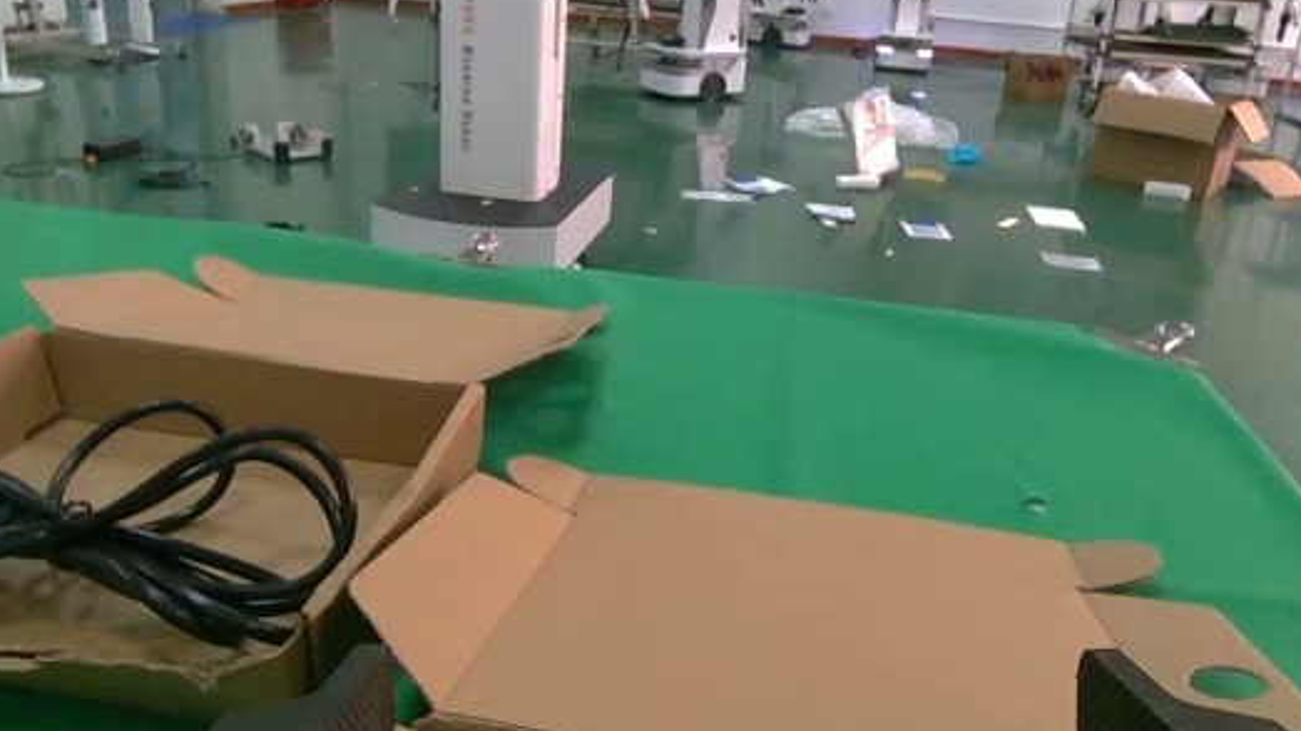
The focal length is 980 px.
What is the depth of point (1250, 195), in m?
4.512
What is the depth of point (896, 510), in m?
0.505
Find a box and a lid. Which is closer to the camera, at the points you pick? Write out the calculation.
Box: pixel (371, 371), depth ≈ 49.9 cm
Lid: pixel (322, 324), depth ≈ 63.5 cm
Compare the depths: 49.9 < 63.5
Closer to the camera: box
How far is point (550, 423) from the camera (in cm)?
56.3
